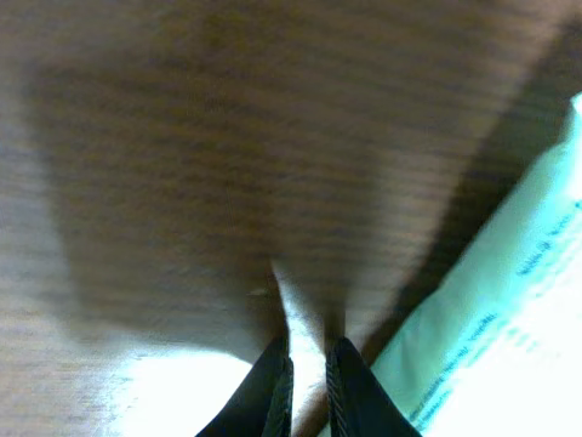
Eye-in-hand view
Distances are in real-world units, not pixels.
The straight-line distance between the point at (302, 240) and the point at (243, 154) is 2.3 cm.
Measured from the camera, the point at (140, 165) is 7.4 cm away.
The image puts the point at (284, 259) at a depth of 8.7 cm.
The straight-line distance between the point at (199, 298) and the point at (89, 323) is 2.4 cm.
